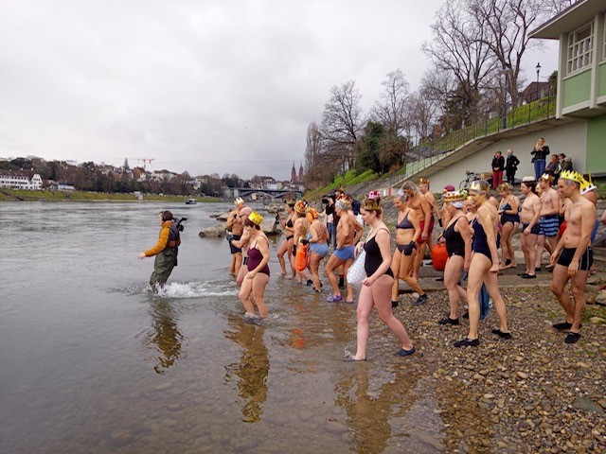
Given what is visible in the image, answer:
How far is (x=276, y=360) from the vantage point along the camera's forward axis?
16.6ft

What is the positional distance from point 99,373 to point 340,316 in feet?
12.1

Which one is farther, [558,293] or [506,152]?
[506,152]

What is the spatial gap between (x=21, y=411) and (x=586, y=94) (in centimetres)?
1716

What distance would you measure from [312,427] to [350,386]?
0.82 meters

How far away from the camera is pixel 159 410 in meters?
3.96

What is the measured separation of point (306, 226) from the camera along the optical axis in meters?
8.96

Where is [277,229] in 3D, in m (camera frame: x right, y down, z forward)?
(-1.54, 0.15, 25.08)

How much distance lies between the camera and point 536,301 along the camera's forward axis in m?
6.35

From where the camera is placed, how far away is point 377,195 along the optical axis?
5219 mm

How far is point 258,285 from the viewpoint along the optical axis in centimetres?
639

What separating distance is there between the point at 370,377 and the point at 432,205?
387 centimetres

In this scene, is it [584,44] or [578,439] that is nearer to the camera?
[578,439]

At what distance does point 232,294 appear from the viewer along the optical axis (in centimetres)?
884

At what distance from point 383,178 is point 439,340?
3665 cm

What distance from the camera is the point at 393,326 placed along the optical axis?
4.75m

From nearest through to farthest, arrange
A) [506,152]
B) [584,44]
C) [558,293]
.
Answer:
[558,293]
[584,44]
[506,152]

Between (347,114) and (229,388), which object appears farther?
(347,114)

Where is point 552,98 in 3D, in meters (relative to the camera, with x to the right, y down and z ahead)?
(10.53, -5.42, 17.23)

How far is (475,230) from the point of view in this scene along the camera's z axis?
16.1ft

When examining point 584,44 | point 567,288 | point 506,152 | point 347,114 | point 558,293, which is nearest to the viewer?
point 558,293

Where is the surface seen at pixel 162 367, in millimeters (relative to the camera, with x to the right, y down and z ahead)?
(-1714, 1714, 4977)

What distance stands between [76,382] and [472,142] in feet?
69.4
